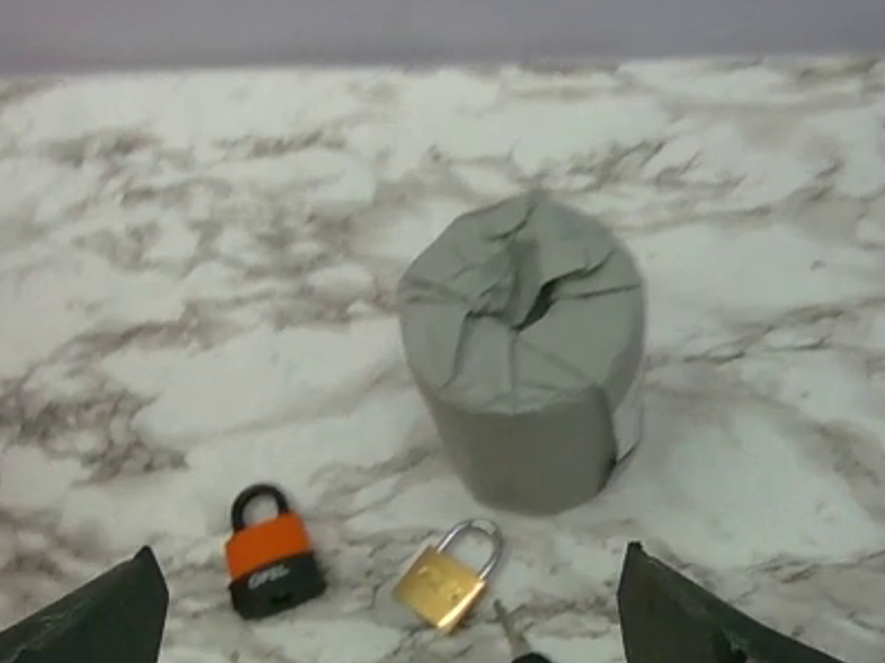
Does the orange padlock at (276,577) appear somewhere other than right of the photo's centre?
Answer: yes
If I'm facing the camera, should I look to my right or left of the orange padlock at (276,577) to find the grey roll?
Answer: left
